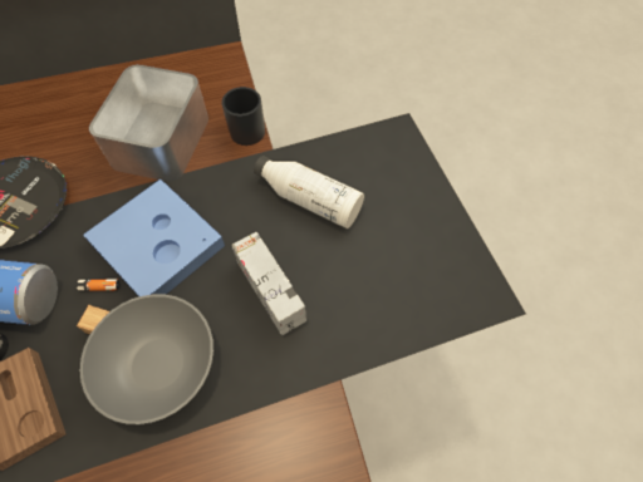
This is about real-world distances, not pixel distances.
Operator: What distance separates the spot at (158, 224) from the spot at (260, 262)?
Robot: About 17.5 centimetres
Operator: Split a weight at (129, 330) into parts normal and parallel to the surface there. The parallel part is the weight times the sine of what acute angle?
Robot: About 44 deg
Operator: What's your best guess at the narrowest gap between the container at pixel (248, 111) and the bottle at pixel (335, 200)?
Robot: About 5.3 centimetres
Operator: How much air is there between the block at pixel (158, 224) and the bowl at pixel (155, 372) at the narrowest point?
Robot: About 1.1 centimetres
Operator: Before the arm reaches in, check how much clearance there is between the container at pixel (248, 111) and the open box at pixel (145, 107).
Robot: About 4.0 centimetres
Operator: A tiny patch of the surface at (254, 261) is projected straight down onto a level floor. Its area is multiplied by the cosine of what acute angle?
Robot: About 0 deg
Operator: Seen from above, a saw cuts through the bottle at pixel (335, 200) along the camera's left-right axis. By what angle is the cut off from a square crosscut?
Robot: About 60 deg
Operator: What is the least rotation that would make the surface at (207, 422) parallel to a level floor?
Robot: About 1 deg
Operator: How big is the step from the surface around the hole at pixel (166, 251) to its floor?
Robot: About 1.3 centimetres
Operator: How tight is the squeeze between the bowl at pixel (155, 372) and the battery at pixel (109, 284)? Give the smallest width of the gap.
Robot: About 5.4 centimetres
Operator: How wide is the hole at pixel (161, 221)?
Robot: About 2.6 centimetres
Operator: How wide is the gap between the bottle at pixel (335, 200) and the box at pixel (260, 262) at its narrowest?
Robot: About 8.0 centimetres
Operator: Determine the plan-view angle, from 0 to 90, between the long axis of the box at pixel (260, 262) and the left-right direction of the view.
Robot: About 58 deg
